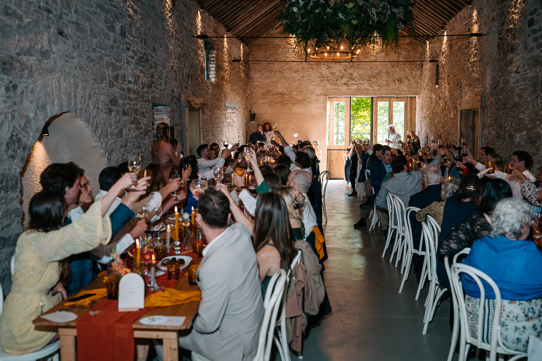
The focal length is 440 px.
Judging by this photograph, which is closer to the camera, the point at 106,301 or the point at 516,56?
the point at 106,301

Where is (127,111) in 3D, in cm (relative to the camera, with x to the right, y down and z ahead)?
(-211, -101, 640)

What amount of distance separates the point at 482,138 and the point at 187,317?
8872mm

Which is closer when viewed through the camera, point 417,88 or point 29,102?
point 29,102

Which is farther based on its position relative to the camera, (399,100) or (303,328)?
(399,100)

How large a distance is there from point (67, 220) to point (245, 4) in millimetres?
10039

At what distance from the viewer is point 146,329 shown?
2117 mm

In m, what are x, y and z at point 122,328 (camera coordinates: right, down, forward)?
(-0.71, 0.71, 2.11)

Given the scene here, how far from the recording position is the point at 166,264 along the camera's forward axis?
119 inches

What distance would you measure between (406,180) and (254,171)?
2.67 meters

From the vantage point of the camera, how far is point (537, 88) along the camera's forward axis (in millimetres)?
6702

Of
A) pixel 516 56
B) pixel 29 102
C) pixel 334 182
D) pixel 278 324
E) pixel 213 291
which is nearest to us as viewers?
pixel 213 291

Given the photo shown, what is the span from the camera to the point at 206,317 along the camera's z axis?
7.07ft

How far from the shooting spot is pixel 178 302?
2387 millimetres

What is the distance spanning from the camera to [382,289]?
470 centimetres

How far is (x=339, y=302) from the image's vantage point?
435cm

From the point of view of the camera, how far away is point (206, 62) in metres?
11.2

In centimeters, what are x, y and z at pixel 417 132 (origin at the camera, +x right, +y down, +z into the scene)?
(516, -170, 1530)

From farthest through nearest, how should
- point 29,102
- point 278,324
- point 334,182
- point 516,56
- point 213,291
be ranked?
point 334,182
point 516,56
point 29,102
point 278,324
point 213,291

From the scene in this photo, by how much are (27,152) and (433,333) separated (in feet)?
12.8

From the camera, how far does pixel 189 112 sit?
9.48 meters

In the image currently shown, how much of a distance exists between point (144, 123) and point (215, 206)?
17.0 feet

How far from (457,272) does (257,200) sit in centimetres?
128
